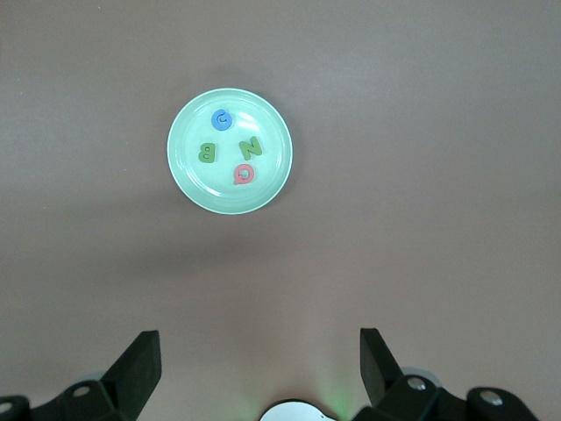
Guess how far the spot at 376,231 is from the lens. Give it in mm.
The depth is 597 millimeters.
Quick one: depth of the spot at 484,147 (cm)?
The spot at 484,147 sits about 56.6 centimeters away.
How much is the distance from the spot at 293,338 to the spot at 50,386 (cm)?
Approximately 48.7 centimeters.
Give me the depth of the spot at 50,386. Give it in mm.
Approximately 660 millimeters.
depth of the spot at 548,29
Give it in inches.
Roughly 20.6 inches from the viewpoint.
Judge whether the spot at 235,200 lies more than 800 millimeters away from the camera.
no
